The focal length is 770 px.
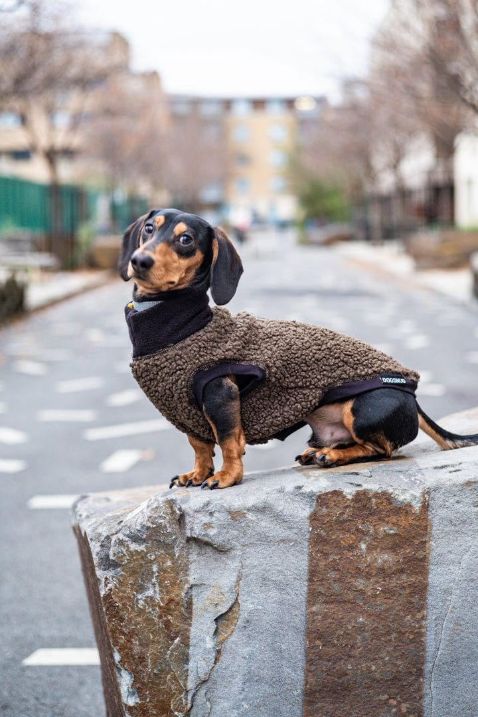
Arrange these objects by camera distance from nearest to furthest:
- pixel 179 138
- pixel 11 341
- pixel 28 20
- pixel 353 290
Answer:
1. pixel 11 341
2. pixel 28 20
3. pixel 353 290
4. pixel 179 138

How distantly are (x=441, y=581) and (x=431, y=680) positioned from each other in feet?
1.12

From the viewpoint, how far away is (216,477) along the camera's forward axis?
2668 millimetres

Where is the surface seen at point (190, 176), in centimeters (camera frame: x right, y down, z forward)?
(-380, -1439, 6103)

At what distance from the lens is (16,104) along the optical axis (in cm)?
1881

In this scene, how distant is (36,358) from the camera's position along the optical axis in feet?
34.8

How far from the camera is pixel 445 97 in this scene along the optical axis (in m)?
15.7

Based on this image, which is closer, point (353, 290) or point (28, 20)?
point (28, 20)

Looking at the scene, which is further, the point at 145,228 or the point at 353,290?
the point at 353,290

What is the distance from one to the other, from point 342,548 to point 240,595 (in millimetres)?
358

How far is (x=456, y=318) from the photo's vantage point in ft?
43.1

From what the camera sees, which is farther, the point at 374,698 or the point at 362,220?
the point at 362,220

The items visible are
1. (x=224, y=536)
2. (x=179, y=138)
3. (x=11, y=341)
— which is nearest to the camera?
(x=224, y=536)

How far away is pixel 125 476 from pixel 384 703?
11.2 feet

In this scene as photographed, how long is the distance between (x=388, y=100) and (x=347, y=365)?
20.4 meters

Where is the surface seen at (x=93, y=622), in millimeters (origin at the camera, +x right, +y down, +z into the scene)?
(-576, 1043, 3055)

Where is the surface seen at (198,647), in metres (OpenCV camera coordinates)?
(-0.13, 0.93, 2.48)

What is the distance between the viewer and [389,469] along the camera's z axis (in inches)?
102

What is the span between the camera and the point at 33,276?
802 inches

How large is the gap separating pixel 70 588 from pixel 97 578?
174 cm

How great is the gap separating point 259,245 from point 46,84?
3066cm

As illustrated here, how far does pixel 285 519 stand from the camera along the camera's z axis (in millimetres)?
2465

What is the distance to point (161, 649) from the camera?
98.6 inches
